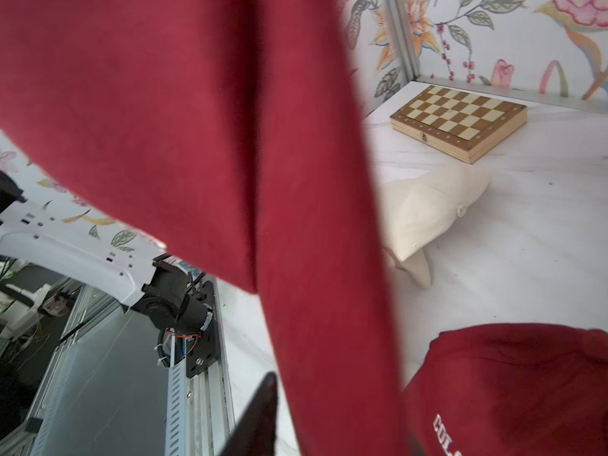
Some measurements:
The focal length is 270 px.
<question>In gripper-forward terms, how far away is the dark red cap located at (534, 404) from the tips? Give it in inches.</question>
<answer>1.9 inches</answer>
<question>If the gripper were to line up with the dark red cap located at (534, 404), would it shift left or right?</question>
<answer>right</answer>
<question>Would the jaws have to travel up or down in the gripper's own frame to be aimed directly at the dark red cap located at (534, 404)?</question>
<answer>down</answer>
